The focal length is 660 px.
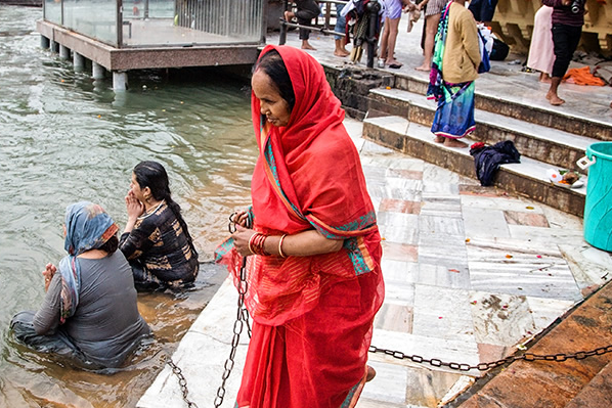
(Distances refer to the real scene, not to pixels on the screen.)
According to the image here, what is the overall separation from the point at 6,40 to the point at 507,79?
44.3 ft

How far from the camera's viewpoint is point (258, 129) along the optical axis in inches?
93.8

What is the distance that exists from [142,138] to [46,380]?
17.1ft

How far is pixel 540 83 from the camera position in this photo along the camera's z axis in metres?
8.83

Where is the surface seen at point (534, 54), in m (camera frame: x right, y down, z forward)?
(2.81, -1.87, 8.48)

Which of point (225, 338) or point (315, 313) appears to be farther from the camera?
point (225, 338)

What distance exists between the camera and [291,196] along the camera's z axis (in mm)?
2276

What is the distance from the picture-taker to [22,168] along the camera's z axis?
7.28 m

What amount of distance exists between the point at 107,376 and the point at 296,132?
2284 mm

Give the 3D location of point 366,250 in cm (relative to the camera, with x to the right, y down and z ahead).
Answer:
(21, 16, 238)

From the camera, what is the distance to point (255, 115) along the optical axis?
2.36 meters

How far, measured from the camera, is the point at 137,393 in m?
3.72

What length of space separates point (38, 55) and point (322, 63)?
7.90m

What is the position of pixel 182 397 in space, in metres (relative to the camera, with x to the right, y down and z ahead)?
(-0.61, 0.95, 3.23)

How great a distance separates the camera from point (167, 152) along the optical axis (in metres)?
8.03

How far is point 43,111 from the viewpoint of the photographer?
9.65m

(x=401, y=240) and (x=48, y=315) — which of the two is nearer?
(x=48, y=315)

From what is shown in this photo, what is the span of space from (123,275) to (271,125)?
1781 mm

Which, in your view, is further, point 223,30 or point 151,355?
point 223,30

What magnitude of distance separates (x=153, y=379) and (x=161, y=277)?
3.24 feet

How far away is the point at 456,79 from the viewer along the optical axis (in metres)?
6.49

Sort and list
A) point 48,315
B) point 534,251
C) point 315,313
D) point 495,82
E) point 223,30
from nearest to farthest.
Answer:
point 315,313
point 48,315
point 534,251
point 495,82
point 223,30

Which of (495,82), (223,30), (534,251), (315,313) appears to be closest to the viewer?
(315,313)
